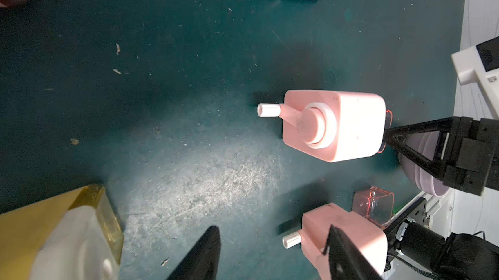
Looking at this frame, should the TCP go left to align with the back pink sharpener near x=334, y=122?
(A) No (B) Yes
A
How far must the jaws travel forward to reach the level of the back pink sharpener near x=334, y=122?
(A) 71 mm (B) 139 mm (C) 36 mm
A
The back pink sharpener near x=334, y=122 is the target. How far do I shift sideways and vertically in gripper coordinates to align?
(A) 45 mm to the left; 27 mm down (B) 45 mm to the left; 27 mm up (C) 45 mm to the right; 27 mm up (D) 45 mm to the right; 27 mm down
C
